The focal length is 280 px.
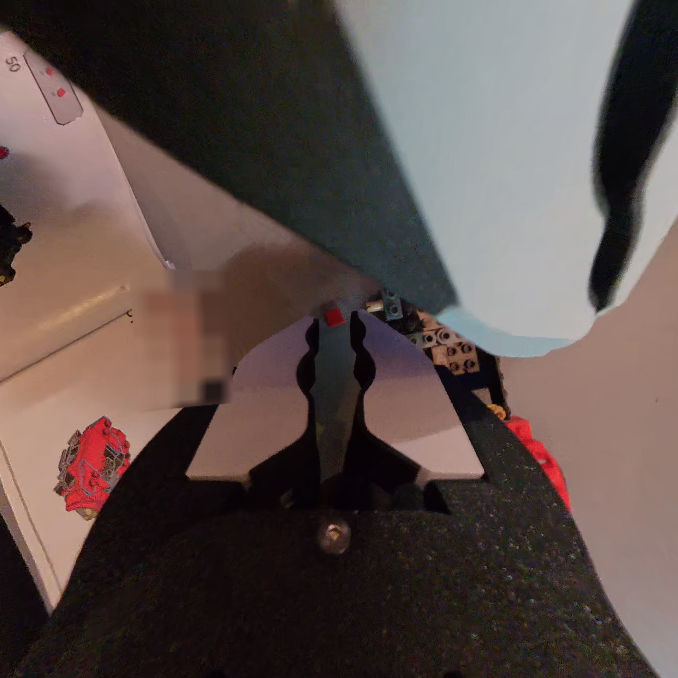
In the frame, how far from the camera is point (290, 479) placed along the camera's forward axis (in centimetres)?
7.2

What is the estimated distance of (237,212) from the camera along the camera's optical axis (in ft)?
0.518

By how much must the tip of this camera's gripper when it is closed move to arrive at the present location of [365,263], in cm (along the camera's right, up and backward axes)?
(0.4, -0.3, 11.8)

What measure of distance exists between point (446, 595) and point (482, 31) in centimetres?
6.5

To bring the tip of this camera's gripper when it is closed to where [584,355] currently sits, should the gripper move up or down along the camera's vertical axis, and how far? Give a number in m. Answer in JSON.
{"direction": "down", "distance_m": 0.018}

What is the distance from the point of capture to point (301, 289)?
153 millimetres

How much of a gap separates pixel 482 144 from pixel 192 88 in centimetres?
2.2

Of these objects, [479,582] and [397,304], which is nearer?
[479,582]

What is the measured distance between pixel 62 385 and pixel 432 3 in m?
0.205

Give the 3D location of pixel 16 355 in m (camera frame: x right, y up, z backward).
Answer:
(-0.166, -0.008, -0.146)

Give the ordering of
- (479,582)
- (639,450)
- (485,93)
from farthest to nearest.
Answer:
1. (639,450)
2. (479,582)
3. (485,93)

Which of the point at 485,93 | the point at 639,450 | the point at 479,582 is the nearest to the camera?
the point at 485,93

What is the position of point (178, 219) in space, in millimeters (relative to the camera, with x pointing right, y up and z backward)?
(-89, 67, -158)

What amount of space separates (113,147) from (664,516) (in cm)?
34.8

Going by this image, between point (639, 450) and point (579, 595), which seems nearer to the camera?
point (579, 595)

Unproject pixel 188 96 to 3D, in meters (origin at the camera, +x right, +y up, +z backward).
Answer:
(-0.009, 0.015, -0.017)

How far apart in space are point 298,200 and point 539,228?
0.029 metres

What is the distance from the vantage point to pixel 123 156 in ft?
0.533

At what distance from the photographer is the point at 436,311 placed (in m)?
0.035

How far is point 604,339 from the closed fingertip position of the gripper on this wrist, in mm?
138

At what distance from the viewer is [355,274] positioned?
153 mm

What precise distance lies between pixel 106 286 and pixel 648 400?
0.931ft

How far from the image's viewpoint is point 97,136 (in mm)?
163

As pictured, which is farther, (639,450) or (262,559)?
(639,450)

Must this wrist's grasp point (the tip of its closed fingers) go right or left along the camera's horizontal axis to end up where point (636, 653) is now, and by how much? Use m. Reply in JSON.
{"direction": "right", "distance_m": 0.044}

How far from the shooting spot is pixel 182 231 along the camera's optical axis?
158mm

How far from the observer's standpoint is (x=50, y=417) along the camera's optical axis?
14.8 centimetres
